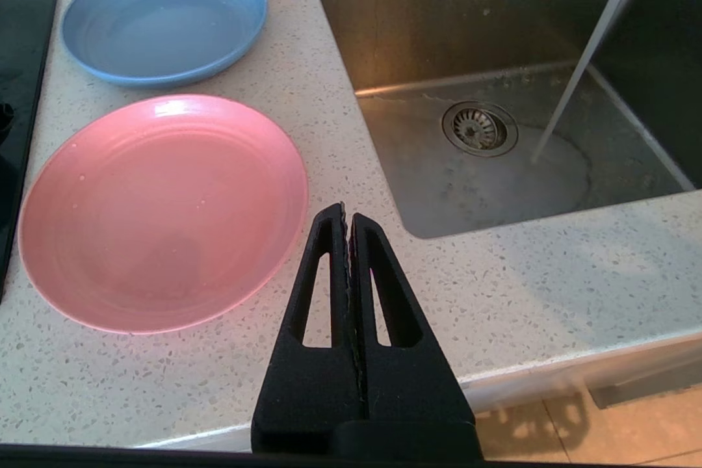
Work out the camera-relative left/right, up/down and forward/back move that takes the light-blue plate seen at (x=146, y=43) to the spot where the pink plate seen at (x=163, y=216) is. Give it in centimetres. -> right 5.4, down 18.0, back 10.9
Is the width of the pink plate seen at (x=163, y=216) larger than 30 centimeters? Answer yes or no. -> No
